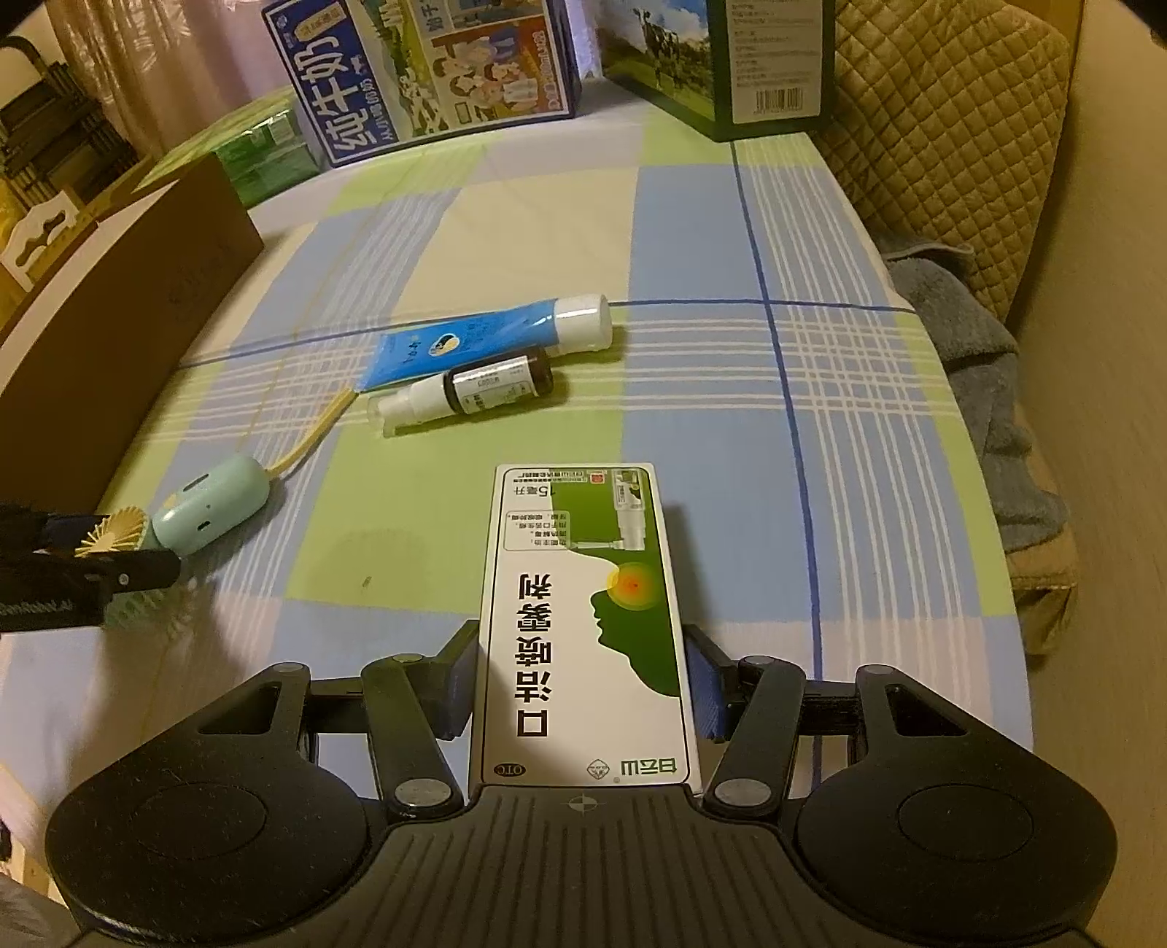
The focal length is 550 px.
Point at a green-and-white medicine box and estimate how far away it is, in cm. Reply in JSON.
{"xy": [583, 620], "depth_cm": 13.0}
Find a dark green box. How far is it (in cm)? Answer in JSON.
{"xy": [729, 57], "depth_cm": 30.7}
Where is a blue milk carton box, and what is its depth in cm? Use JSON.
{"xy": [431, 74], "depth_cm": 39.3}
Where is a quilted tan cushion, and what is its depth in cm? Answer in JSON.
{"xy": [941, 131], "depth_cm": 42.9}
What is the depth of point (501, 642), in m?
0.125
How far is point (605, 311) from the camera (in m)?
0.251
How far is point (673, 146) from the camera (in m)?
0.381
